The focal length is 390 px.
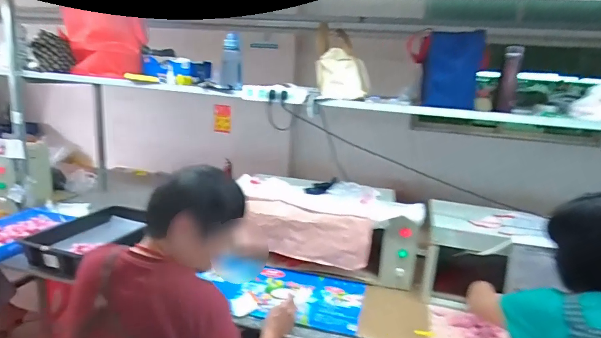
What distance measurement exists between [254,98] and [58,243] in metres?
0.97

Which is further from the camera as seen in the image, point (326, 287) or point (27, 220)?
point (27, 220)

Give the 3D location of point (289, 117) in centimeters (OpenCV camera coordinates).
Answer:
(-3.8, -18.3, 137.8)

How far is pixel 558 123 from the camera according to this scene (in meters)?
1.34

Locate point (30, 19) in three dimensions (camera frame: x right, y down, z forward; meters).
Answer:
(-1.162, -0.641, 1.667)

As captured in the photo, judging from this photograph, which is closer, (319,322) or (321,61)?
(319,322)

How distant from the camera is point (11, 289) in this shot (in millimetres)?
1938

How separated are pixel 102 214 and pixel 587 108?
76.14 inches

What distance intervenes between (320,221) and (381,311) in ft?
1.47

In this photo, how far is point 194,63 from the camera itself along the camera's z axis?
1668mm

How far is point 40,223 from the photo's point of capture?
1609 millimetres

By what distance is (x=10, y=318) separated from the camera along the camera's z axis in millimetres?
1952

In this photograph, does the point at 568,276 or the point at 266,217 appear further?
the point at 266,217

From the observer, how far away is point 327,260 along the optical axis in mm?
1372

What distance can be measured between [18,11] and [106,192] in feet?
3.20

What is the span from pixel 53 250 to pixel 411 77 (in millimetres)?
1453

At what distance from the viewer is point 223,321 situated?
2.690 feet

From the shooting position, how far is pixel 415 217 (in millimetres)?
1300

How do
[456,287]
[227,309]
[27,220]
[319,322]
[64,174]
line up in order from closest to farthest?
[227,309] → [319,322] → [456,287] → [27,220] → [64,174]

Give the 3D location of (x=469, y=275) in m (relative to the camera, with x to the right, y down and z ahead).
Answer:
(0.548, 0.345, 1.255)

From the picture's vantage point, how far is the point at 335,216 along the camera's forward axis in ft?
4.48

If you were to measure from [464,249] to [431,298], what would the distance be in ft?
0.67

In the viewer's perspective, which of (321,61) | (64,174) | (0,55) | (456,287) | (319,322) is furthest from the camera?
(64,174)
